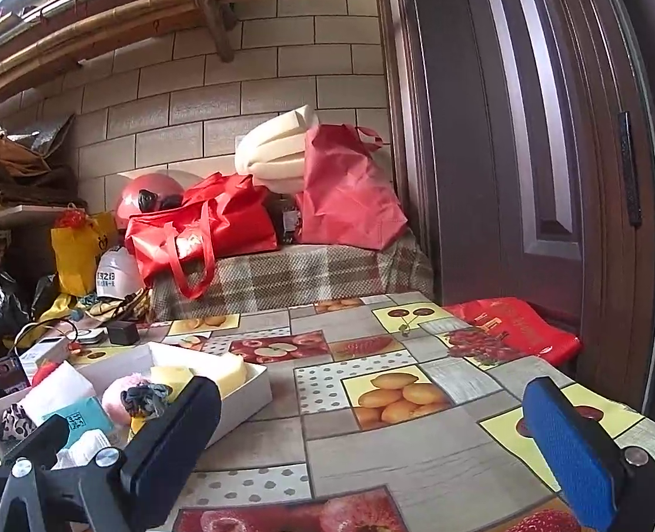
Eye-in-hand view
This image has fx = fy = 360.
Which one's further back, pixel <410, 94> or pixel <542, 338>?
pixel <410, 94>
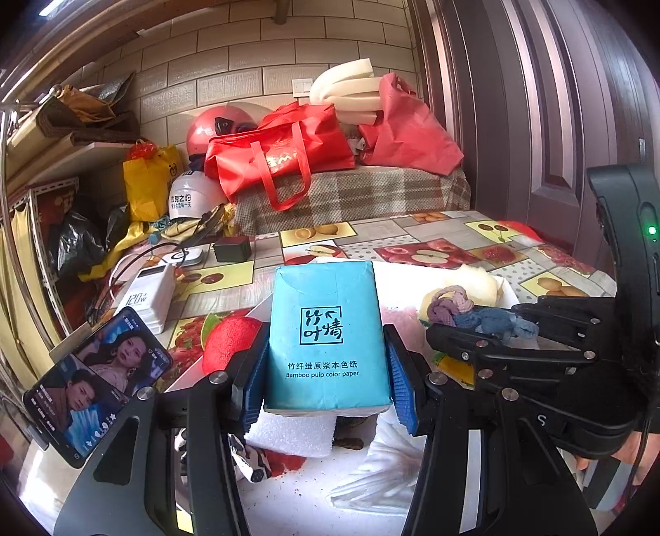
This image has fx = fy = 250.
Which one's further back, pixel <519, 183> or pixel <161, 286>?
pixel <519, 183>
